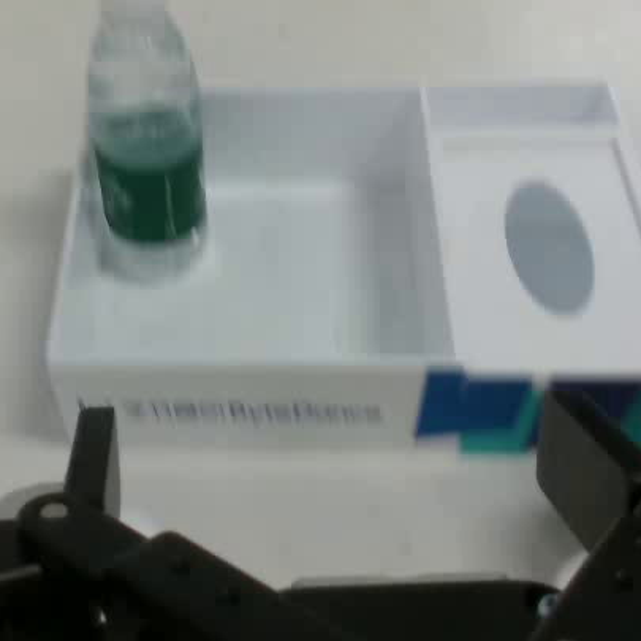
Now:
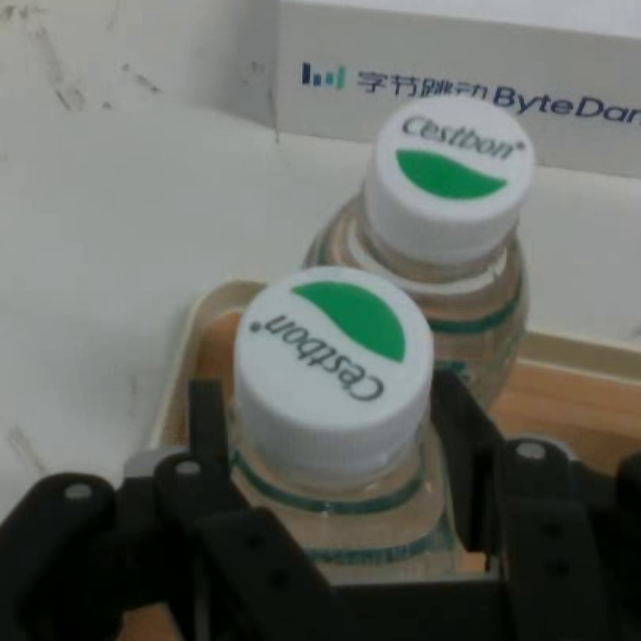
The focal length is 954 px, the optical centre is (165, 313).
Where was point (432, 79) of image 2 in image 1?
[180, 403]
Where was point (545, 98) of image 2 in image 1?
[267, 405]
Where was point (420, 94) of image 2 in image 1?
[174, 412]
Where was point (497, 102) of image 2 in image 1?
[232, 414]
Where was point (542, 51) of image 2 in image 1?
[252, 376]
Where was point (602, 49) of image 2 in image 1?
[295, 371]
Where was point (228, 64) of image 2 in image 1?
[29, 393]
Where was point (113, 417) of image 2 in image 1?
out of view
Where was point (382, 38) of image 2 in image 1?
[132, 380]
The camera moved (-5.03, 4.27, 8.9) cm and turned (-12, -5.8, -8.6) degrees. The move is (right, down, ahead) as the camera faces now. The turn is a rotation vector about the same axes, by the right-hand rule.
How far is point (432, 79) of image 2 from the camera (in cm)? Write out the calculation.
Match in image 1: (180, 403)
Lens distortion: small
With the camera's turn undone = (180, 403) rotated by (12, 5.8, 8.6) degrees = (279, 212)
Disparity in x = 279 - 432 = -153 px
Pixels from centre = 279 - 165 = 114 px
Depth = (focal length * move right - pixels from centre * move ahead) / disparity = (954 * (-5.03) - 114 * 8.9) / (-153) = (-4798.62 - 1014.6) / (-153) = -5813.22 / (-153) = 38.0 cm
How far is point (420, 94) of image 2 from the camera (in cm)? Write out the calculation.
Match in image 1: (174, 412)
Lens distortion: small
With the camera's turn undone = (174, 412) rotated by (12, 5.8, 8.6) degrees = (271, 220)
Disparity in x = 271 - 420 = -149 px
Pixels from centre = 271 - 165 = 106 px
Depth = (focal length * move right - pixels from centre * move ahead) / disparity = (954 * (-5.03) - 106 * 8.9) / (-149) = (-4798.62 - 943.4) / (-149) = -5742.02 / (-149) = 38.5 cm
